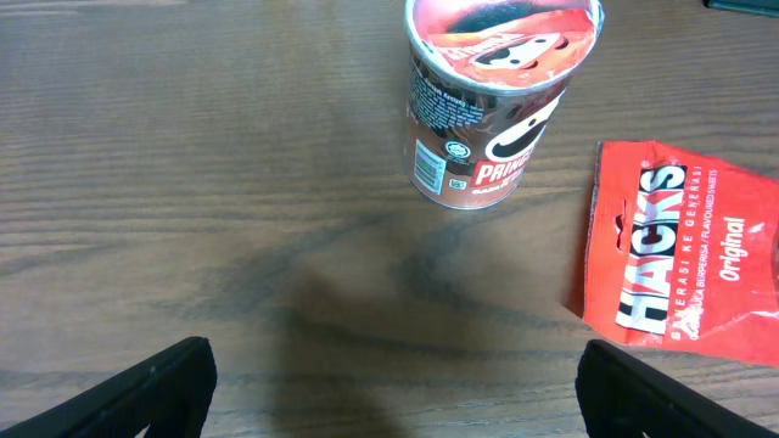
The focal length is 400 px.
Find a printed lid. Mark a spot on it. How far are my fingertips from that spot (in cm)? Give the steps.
Where the fingertips would meet: at (388, 359), depth ~ 9.5 cm
Printed lid: at (509, 44), depth ~ 13.2 cm
Forward = object depth - fingertip depth = 13.2 - 9.5 = 3.7 cm
Right of the fingertips ~ 4.0 cm
Down from the fingertips ~ -9.3 cm
Total distance = sqrt(forward**2 + right**2 + down**2) = sqrt(3.7**2 + 4.0**2 + (-9.3)**2) = 10.8 cm
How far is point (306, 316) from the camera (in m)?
0.20
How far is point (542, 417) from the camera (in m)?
0.18
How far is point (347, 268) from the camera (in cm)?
20.4
